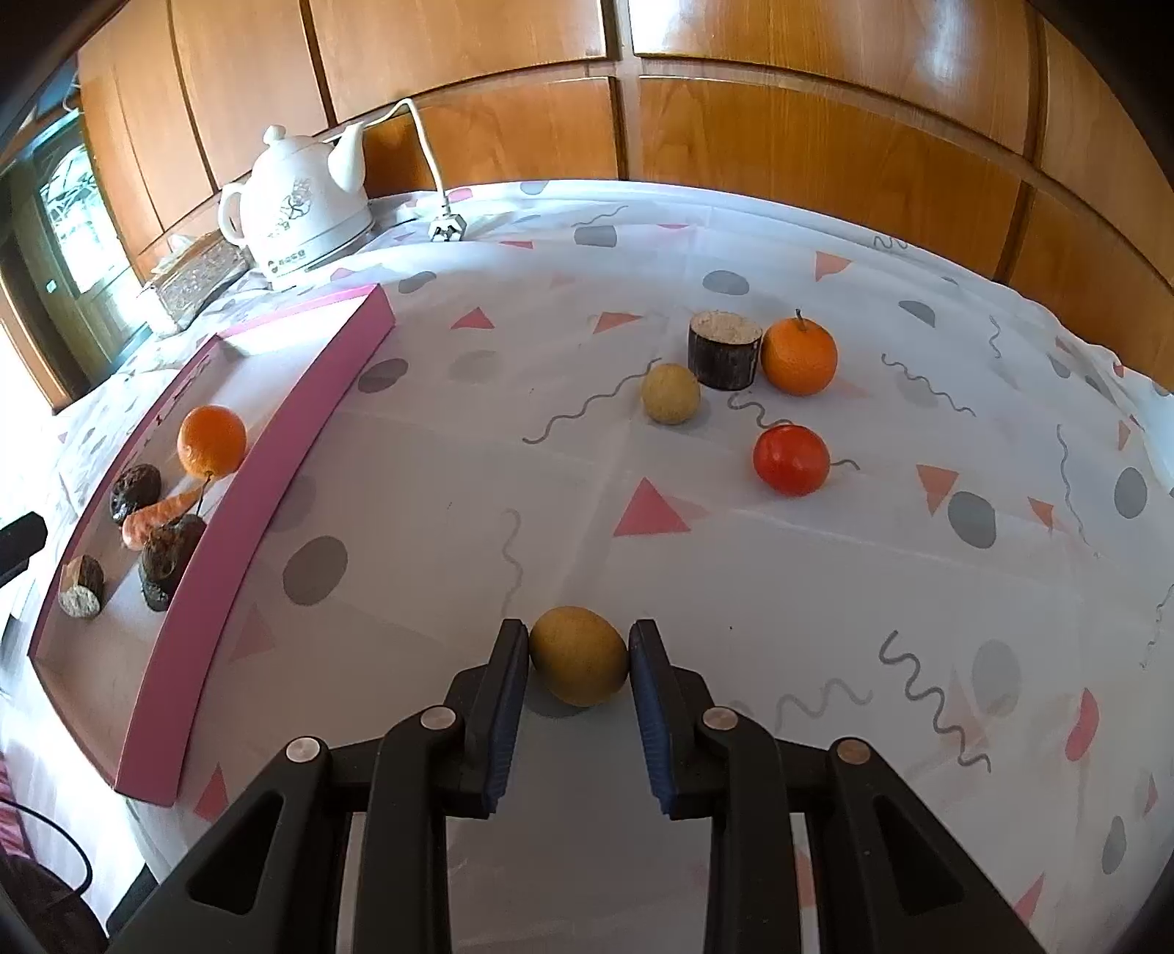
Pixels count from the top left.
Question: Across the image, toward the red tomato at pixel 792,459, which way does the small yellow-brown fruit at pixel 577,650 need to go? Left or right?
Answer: right

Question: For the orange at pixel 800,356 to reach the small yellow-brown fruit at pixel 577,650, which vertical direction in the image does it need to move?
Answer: down

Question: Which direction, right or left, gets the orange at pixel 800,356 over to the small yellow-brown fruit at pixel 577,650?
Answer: left

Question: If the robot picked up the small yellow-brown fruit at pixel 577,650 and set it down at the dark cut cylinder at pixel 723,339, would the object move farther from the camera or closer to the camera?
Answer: farther

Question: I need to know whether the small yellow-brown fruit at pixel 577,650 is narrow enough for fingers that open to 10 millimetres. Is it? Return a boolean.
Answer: False

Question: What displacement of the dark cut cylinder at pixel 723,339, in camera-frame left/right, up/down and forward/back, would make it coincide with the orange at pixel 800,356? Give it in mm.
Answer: 35 to the right, 7 down, 8 back

